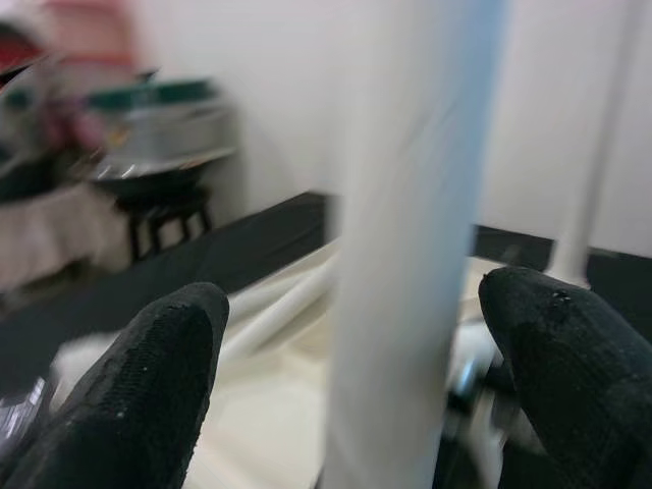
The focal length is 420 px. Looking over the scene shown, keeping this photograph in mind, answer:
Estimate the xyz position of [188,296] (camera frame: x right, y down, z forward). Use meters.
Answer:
(-0.029, 0.010, 0.086)

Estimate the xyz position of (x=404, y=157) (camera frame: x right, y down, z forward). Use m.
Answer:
(0.017, -0.020, 0.087)

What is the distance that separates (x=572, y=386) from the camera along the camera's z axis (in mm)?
67

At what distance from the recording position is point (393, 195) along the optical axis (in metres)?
0.09

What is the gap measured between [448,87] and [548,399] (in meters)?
0.06

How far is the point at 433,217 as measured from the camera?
0.09 metres

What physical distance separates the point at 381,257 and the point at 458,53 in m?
0.05

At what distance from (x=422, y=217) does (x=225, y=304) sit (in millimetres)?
51

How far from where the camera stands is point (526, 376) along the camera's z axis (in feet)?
0.26

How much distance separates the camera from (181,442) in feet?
0.23

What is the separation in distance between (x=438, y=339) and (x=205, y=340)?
0.05m

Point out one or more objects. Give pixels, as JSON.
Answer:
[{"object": "leg", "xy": [408, 255]}]

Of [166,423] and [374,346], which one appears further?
[374,346]

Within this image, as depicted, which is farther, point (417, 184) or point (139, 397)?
point (417, 184)

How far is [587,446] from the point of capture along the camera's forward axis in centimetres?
6.5

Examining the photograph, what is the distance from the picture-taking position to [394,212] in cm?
9.2

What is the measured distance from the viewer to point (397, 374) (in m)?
0.10

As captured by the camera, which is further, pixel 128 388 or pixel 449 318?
pixel 449 318
